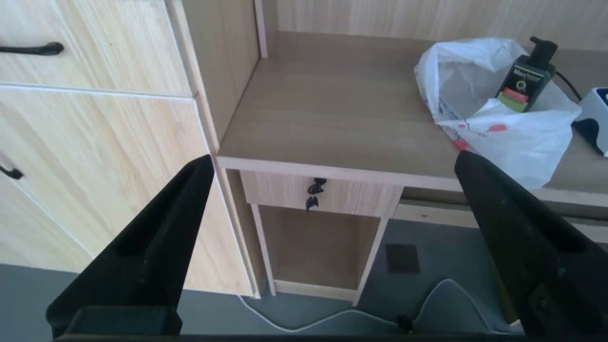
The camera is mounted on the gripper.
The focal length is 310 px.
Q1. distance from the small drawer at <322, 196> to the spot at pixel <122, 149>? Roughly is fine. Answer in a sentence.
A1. The spot at pixel <122, 149> lies at a distance from the small drawer at <322, 196> of about 36cm.

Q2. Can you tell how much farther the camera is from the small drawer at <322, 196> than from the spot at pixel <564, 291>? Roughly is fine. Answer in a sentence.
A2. Along the optical axis, the small drawer at <322, 196> lies beyond the spot at pixel <564, 291> by 51cm.

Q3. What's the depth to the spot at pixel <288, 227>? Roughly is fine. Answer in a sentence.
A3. The distance from the camera to the spot at pixel <288, 227> is 109cm.

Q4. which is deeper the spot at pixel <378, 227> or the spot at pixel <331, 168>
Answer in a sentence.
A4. From the camera's viewpoint, the farther of the spot at pixel <378, 227> and the spot at pixel <331, 168> is the spot at pixel <378, 227>.

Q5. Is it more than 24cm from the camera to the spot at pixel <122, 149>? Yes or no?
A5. Yes.

